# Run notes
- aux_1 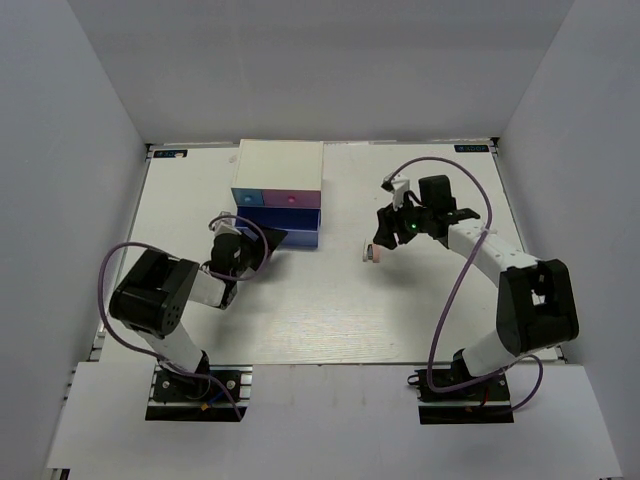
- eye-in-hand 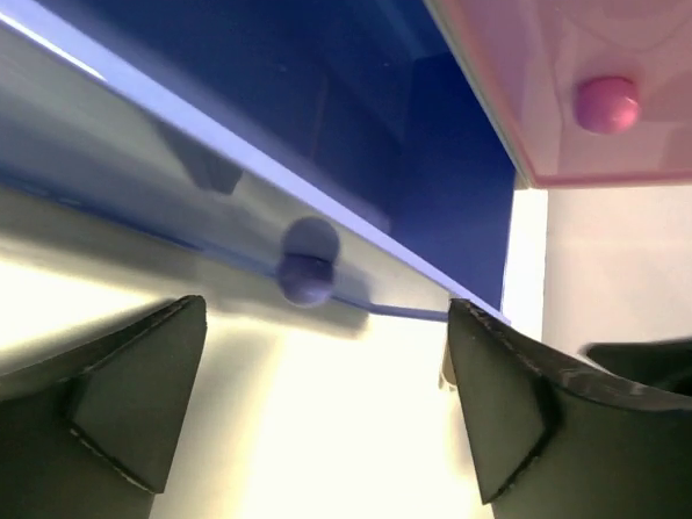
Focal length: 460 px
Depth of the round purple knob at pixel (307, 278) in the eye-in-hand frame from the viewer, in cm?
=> 14.2 cm
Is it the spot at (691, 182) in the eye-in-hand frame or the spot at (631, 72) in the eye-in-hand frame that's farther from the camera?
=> the spot at (691, 182) in the eye-in-hand frame
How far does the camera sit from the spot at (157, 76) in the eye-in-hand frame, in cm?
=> 14.3 cm
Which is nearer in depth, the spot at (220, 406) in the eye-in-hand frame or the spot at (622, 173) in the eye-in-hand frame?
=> the spot at (220, 406) in the eye-in-hand frame
